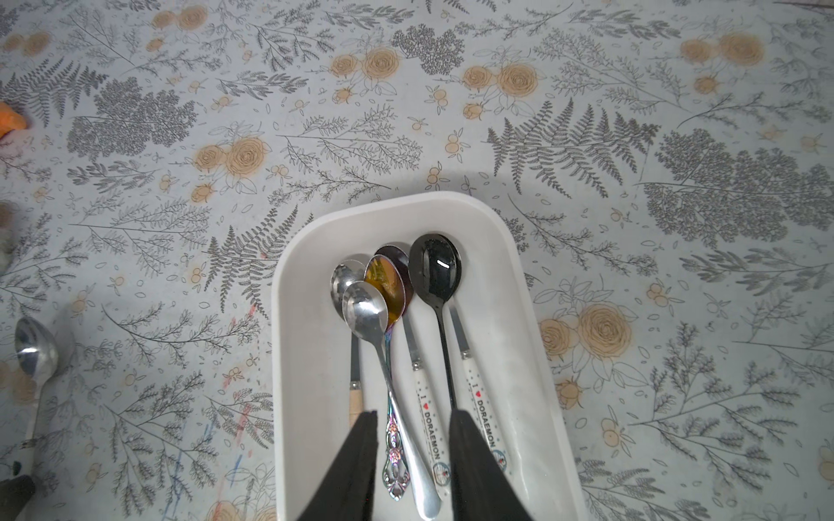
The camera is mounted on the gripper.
Sideways, where's the white printed handle seen at column 488, row 420 compared to the fingertips (m)? 0.052 meters to the right to line up with the white printed handle seen at column 488, row 420.
With 0.2 meters more along my pointing direction, would I still be short of the silver spoon seen at column 363, row 306? No
How should I move, left or right, to get my gripper in line with the silver spoon seen at column 363, row 306? That's left.
Would the gripper have to move left or right to meet the black spoon seen at column 432, row 255? Going by the photo, right.
